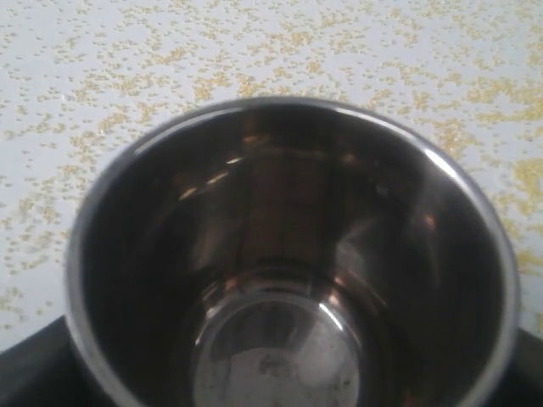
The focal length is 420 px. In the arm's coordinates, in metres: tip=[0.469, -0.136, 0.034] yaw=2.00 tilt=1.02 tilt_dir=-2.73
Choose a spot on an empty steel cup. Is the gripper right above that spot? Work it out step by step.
Empty steel cup: pixel (289, 255)
Going straight down, the gripper lands at: (273, 318)
Offset right in the picture ~ 0.004 m
Offset up in the picture ~ 0.016 m
Picture right, in the arm's axes = (cos(yaw), sin(yaw)) = (cos(2.00), sin(2.00)) = (-0.416, 0.909)
Picture up, in the arm's axes = (-sin(yaw), cos(yaw)) = (-0.909, -0.416)
Move = offset right * picture right + offset up * picture up = 0.004 * (-0.416, 0.909) + 0.016 * (-0.909, -0.416) = (-0.016, -0.003) m
New position = tip + move = (0.469, -0.136) + (-0.016, -0.003) = (0.453, -0.139) m
Distance to move = sqrt((-0.016)**2 + (-0.003)**2) = 0.016 m
Lined up (within 0.02 m)? 0.016 < 0.02, so yes
